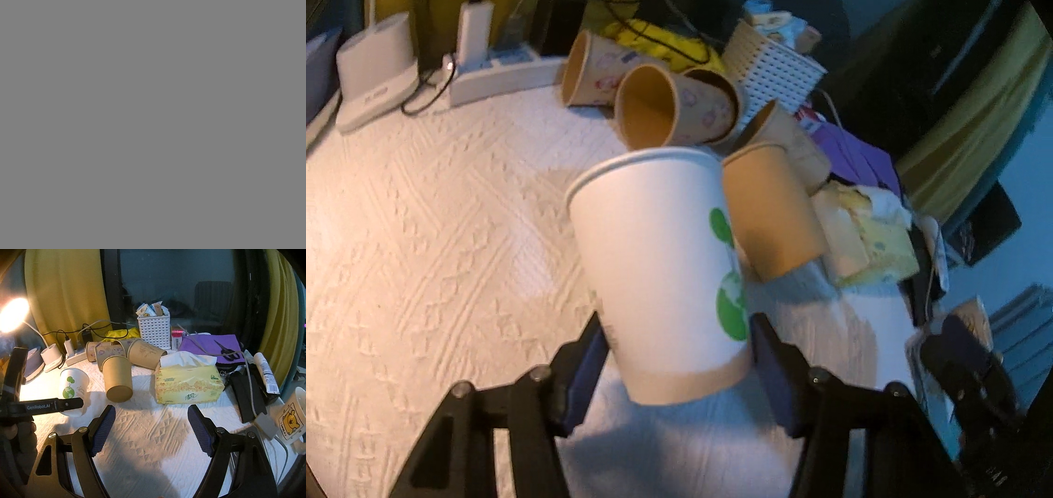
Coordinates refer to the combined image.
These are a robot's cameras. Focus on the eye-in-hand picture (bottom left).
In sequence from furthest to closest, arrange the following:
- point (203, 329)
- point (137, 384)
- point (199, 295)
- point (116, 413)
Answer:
1. point (203, 329)
2. point (199, 295)
3. point (137, 384)
4. point (116, 413)

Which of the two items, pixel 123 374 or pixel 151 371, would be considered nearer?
pixel 123 374

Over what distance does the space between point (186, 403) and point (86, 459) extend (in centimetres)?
18.7

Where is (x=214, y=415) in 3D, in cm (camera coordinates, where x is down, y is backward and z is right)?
(7.5, -18.3, 11.3)

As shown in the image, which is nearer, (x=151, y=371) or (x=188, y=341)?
(x=151, y=371)

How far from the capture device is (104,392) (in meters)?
0.255

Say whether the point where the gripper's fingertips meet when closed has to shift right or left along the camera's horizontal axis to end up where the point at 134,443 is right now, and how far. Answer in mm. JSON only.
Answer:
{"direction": "left", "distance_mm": 28}

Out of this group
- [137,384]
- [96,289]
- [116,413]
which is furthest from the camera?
[96,289]

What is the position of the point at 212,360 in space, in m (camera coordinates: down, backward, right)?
(-0.028, -0.205, 0.117)

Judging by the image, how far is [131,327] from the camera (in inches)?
18.31

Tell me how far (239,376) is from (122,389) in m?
0.245

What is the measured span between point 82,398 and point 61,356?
14.18 inches

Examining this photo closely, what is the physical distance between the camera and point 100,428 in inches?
2.98

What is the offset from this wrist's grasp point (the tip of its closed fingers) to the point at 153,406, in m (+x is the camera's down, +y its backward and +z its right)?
(0.024, -0.088, 0.002)

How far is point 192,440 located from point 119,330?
1.360 ft

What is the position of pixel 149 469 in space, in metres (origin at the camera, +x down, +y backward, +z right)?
(0.134, -0.126, -0.002)

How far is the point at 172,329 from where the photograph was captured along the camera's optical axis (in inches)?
14.72

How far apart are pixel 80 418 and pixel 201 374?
0.249 meters

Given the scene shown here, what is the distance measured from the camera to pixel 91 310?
343mm

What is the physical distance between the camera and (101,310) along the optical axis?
0.354 metres

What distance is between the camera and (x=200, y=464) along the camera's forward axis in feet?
0.399

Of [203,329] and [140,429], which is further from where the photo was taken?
[203,329]

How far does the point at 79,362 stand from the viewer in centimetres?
37.8

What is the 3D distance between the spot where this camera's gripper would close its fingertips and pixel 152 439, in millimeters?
75

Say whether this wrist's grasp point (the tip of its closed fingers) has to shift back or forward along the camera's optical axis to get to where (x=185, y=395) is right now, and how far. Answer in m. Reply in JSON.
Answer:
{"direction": "forward", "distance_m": 0.062}

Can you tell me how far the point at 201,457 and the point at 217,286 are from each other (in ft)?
2.728

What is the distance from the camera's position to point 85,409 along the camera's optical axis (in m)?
0.216
